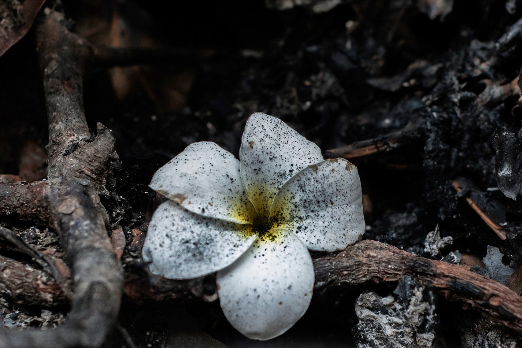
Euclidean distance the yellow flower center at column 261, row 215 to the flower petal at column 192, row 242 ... 1 inch
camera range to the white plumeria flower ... 7 inches
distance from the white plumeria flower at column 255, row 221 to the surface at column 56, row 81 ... 4 inches
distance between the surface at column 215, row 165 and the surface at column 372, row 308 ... 3 inches
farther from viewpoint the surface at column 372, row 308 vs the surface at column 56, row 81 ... The surface at column 56, row 81
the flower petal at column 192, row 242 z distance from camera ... 6 inches
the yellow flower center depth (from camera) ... 7 inches
